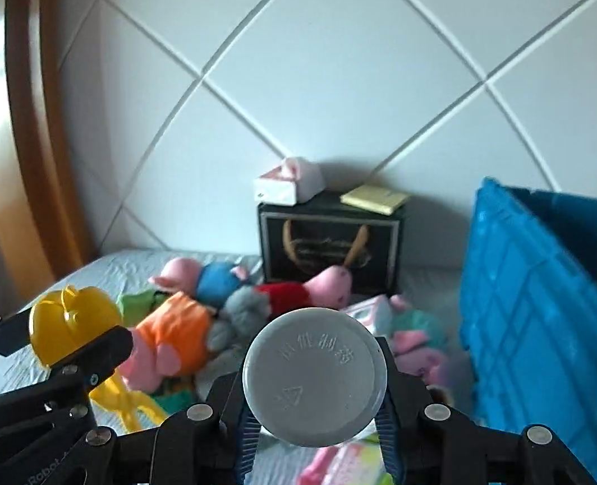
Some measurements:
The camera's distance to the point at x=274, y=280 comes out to 28.6 inches.
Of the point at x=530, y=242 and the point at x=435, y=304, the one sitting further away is the point at x=435, y=304.
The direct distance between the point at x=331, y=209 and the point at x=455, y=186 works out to 11.2 inches.
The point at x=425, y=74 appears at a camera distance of 23.3 inches.
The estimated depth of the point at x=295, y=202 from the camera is 25.1 inches.
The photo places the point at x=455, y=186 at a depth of 26.8 inches.
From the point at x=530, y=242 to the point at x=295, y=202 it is 17.1 inches.
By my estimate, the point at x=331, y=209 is 25.0 inches from the camera.
